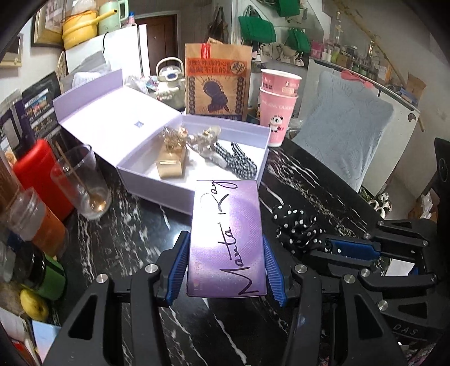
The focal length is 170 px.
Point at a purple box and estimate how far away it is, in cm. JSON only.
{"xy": [227, 266], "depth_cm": 10.0}
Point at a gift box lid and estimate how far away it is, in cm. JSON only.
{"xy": [135, 116], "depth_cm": 31.8}
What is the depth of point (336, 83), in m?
0.615
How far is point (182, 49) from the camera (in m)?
2.604
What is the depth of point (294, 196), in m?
0.288
